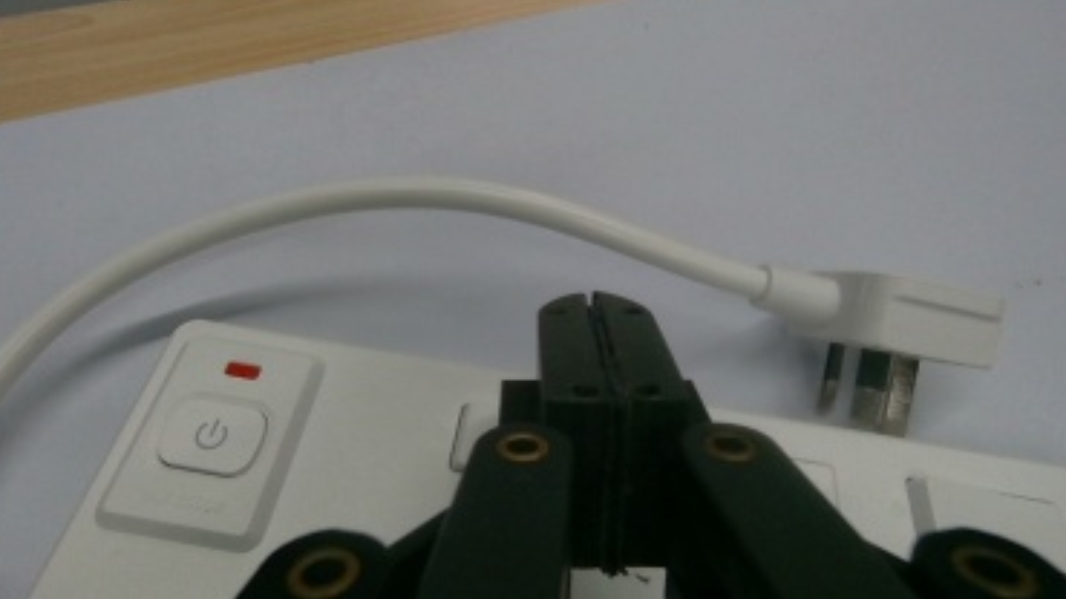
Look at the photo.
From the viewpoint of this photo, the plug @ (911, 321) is 13.2 cm away.
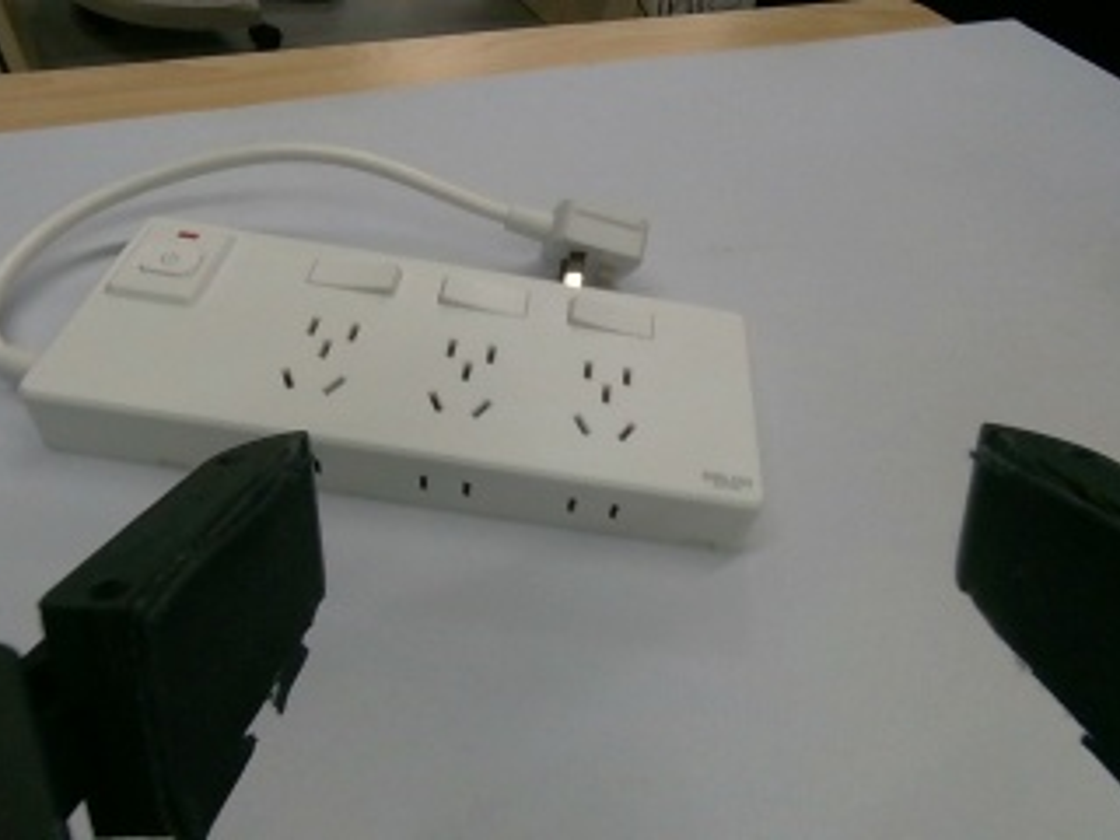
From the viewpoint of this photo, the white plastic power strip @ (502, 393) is 23.3 cm away.
